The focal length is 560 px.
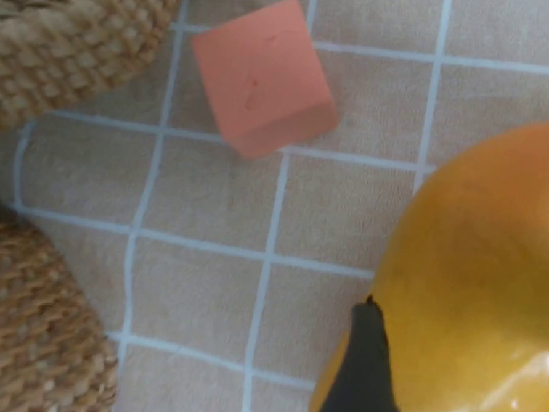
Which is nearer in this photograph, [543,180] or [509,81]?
[543,180]

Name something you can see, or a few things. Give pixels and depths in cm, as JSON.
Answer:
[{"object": "yellow-orange mango", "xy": [509, 274], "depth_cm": 13.6}]

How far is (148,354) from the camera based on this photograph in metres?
0.205

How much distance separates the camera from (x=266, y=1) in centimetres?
21.4

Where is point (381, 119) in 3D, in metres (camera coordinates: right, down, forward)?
(0.039, -0.031, 0.202)

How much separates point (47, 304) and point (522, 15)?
7.49 inches

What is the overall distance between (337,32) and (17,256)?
137mm

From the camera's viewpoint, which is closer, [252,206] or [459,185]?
[459,185]

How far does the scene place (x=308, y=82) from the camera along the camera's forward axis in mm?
171

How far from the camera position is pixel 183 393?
0.662 ft

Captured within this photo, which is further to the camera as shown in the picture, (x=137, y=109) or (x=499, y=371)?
(x=137, y=109)

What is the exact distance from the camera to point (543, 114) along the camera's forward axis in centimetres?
19.2

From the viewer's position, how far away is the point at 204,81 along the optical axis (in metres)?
0.176

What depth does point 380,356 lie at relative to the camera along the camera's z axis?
92 mm

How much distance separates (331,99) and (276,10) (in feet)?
0.109

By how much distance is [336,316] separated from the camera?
0.643ft

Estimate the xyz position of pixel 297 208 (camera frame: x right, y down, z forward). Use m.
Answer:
(0.008, 0.001, 0.203)

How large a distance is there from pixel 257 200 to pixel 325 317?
0.049m
